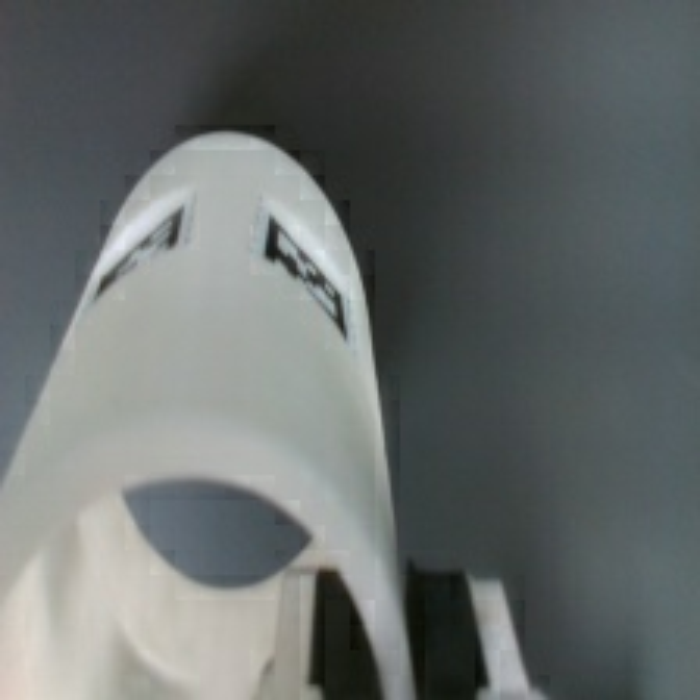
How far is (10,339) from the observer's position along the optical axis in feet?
0.57

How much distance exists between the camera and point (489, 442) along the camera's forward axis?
19.0 cm

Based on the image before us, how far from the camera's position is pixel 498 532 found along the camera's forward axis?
0.644 feet

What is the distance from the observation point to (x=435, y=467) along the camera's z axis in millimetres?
190

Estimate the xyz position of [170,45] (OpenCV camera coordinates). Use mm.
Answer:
(-60, -55, 162)

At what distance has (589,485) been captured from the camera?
19.6cm

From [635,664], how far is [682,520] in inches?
1.56

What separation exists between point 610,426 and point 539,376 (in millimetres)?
32

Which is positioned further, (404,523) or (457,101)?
(404,523)

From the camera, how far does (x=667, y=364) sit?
18.9 centimetres

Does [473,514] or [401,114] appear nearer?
[401,114]

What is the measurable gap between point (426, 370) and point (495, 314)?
0.03 metres

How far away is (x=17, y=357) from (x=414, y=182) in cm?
14.4

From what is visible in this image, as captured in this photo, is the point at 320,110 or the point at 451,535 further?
the point at 451,535

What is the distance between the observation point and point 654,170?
177mm

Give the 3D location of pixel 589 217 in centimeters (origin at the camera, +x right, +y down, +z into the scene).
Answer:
(8.4, -2.6, 17.8)

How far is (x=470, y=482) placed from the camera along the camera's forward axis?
192mm

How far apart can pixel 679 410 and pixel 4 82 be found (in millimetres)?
251

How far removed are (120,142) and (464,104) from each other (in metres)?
0.12

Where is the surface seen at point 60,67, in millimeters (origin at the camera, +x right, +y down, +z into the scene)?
(-96, -51, 161)

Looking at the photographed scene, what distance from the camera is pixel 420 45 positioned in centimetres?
16.6
